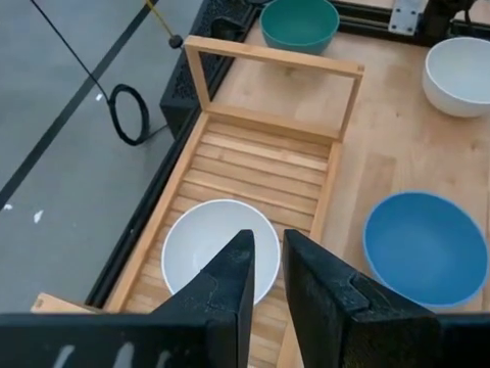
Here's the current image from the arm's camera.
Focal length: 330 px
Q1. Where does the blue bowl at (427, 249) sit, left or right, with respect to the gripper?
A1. right

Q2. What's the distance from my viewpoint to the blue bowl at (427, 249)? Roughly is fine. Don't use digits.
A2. forty-six centimetres

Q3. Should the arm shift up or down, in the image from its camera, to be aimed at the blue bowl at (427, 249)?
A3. down

